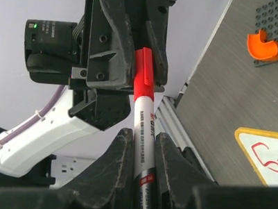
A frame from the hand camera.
how far point (247, 38) from point (209, 94)
Measure in centimetres. Reply in plain English. -> Looks like 17.7 cm.
How far is the marker located at (142, 130) from where the picture was taken? Measure in centimetres. Reply in plain English. -> It's 14.4 cm away.
the depth at point (32, 37)? Measure in centimetres. Reply in plain English. -> Its depth is about 30.6 cm.
camera to point (247, 38) longer than camera to point (182, 25)? -> Nope
Estimate the camera's range to point (209, 94). Measure in centimetres. Reply in plain English. -> Close to 71.9 cm.
How far is point (34, 18) from me, looking through this camera? Measure in centimetres. Reply in plain English. -> Roughly 68.4 cm.
